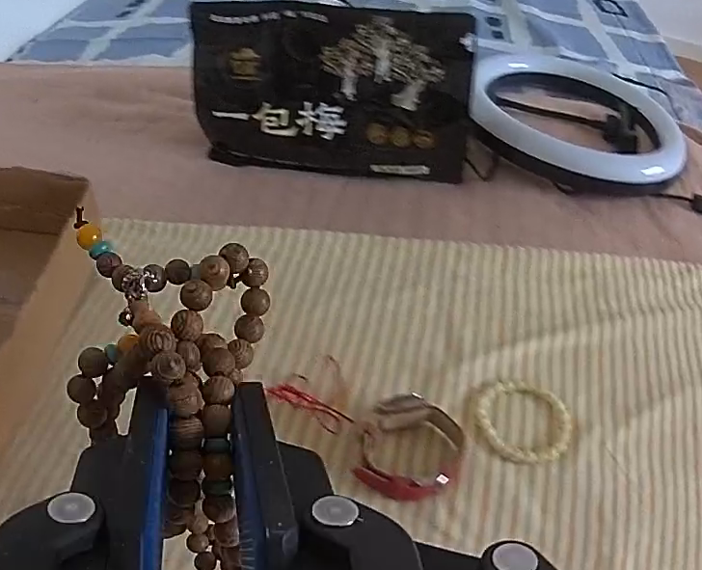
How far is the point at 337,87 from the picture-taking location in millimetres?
461

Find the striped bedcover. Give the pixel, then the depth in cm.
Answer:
(619,342), 38.5 cm

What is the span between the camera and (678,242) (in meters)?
0.461

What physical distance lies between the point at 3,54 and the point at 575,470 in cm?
89.0

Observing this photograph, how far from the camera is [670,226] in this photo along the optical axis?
1.564ft

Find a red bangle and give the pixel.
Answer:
(407,444)

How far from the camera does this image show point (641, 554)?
28.7 cm

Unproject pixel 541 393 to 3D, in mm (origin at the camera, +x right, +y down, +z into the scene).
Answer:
(122, 68, 357)

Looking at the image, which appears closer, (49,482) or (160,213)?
(49,482)

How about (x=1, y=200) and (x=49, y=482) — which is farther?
(x=1, y=200)

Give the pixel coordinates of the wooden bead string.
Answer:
(185, 342)

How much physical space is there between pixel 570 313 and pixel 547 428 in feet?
0.308

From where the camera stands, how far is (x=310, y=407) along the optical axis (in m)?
0.345

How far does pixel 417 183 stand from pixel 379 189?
0.035m

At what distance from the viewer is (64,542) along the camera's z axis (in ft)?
0.210

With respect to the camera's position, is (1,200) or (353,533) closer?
(353,533)

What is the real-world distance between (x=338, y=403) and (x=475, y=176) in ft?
0.853

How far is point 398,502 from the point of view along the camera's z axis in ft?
1.011

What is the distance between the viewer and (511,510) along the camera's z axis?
308 millimetres

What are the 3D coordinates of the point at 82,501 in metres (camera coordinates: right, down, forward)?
(-0.035, 0.031, 0.072)
